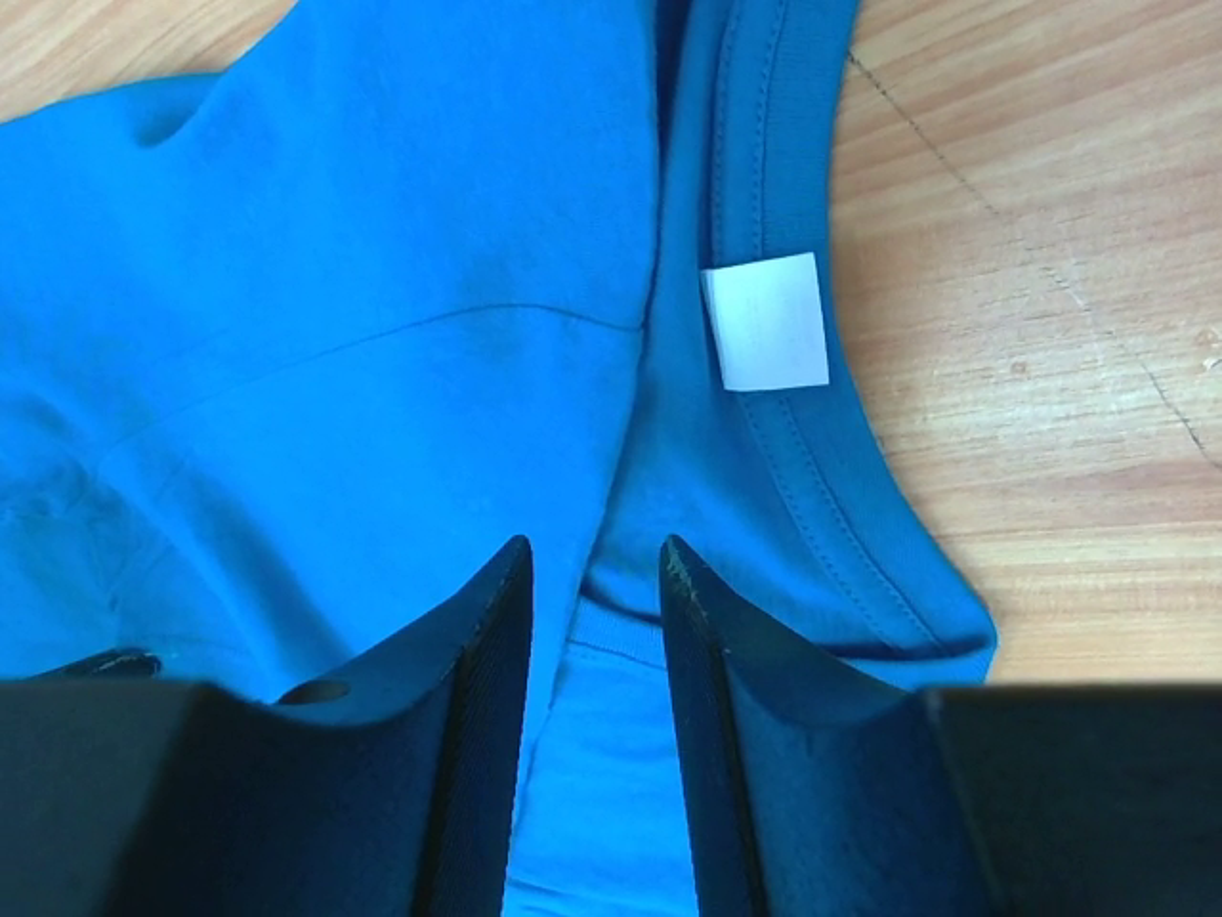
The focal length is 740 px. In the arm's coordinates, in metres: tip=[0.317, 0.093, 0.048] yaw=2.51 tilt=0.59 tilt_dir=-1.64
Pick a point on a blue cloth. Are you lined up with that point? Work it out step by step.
Blue cloth: at (354, 316)
Going straight down, the gripper lands at: (640, 499)
Error right in the picture ≈ -0.070 m
Error up in the picture ≈ 0.041 m
Picture right, in the arm's axes = (cos(yaw), sin(yaw)) = (cos(2.51), sin(2.51)) = (-0.807, 0.590)
Picture up, in the arm's axes = (-sin(yaw), cos(yaw)) = (-0.590, -0.807)
Move = error right × picture right + error up × picture up = -0.070 × (-0.807, 0.590) + 0.041 × (-0.590, -0.807) = (0.032, -0.074) m
New position = tip + move = (0.317, 0.093) + (0.032, -0.074) = (0.349, 0.019) m
Length of the move = √(0.032² + (-0.074)²) = 0.081 m
Lined up (within 0.02 m)? 0.081 ≥ 0.02, so no
